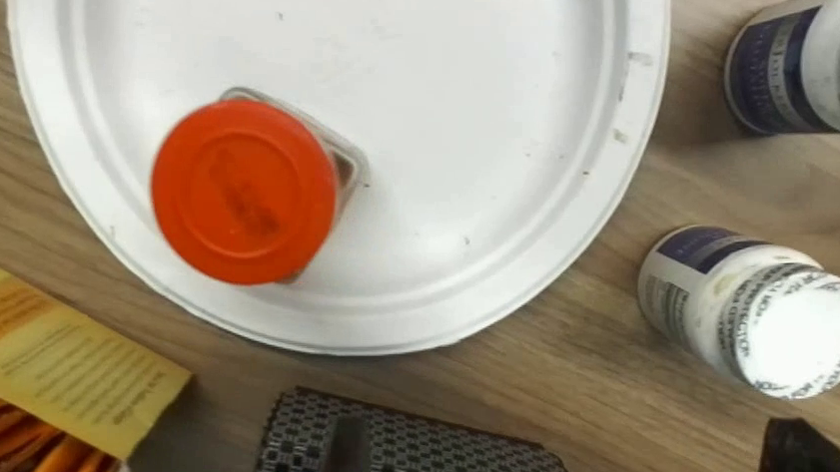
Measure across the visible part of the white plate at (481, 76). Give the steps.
Physical size ≈ 20.3 cm
Opposite edges: (53, 166), (636, 166)
Size in the image = 636 − 53 = 583 px
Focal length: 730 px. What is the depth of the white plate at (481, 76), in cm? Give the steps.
Depth = focal length × physical size ÷ size in the image = 730 × 20.3 ÷ 583 = 25.4 cm
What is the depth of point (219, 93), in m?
0.27
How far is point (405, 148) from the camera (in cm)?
27.4
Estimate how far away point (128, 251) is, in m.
0.26
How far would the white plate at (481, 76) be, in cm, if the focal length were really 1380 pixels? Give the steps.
Depth = focal length × physical size ÷ size in the image = 1380 × 20.3 ÷ 583 = 48.1 cm
